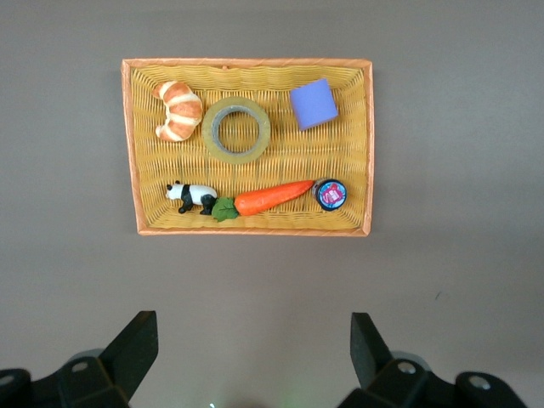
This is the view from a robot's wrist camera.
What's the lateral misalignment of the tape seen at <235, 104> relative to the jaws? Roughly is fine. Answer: Maybe 56 millimetres left.
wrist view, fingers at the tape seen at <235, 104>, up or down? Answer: Up, in the image.
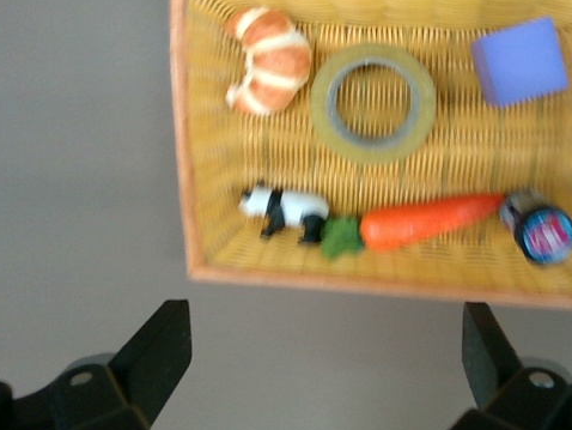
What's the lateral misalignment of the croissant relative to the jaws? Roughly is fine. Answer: Maybe 59 millimetres left.
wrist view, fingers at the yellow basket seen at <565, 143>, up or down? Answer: Up, in the image.
